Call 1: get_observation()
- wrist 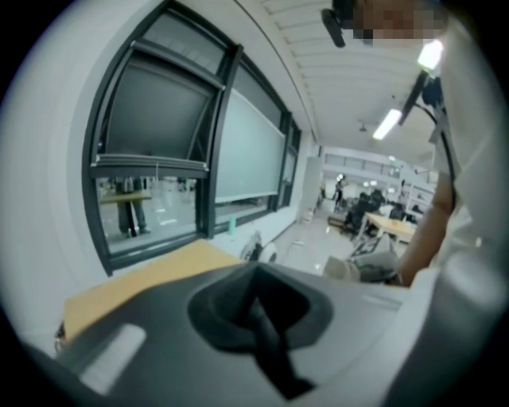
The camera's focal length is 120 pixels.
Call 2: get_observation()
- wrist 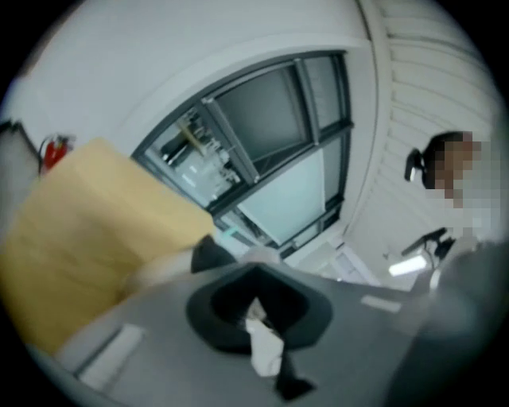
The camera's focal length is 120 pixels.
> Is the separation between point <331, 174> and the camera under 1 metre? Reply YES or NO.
NO.
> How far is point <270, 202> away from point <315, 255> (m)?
approx 1.95 metres
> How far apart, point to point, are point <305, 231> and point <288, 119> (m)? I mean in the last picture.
About 2.06 metres apart.
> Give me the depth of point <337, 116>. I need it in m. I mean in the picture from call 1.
Somewhere near 1.85 metres.
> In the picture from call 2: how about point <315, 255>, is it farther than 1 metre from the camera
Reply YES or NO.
YES.
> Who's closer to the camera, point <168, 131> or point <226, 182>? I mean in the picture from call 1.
Should be point <168, 131>.
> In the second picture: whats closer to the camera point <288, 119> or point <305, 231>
It looks like point <288, 119> is nearer.
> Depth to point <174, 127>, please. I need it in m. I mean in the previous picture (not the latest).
Depth: 0.80 metres.
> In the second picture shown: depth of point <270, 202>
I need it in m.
1.54 metres, roughly.
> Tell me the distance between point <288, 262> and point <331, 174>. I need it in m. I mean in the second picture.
It comes to 2.13 metres.
